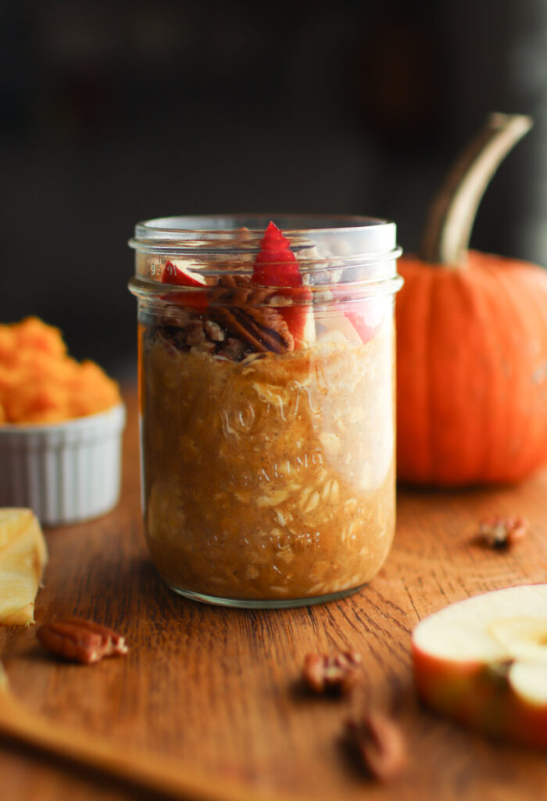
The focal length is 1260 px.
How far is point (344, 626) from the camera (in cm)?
38.4
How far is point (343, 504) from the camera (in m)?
0.391
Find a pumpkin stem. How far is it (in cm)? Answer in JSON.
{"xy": [469, 189], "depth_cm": 53.3}
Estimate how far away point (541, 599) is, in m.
0.368
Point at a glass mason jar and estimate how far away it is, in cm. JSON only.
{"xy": [267, 404], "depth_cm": 37.9}
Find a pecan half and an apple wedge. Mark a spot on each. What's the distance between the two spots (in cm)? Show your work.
Pecan half: at (80, 640), depth: about 36.4 cm
Apple wedge: at (188, 281), depth: about 38.1 cm
Gap in the image plane: about 11.0 cm
Depth gap = 38.1 - 36.4 = 1.7 cm
Total distance = sqrt(gap in the image plane^2 + depth gap^2) = sqrt(11.0^2 + 1.7^2) = 11.1 cm
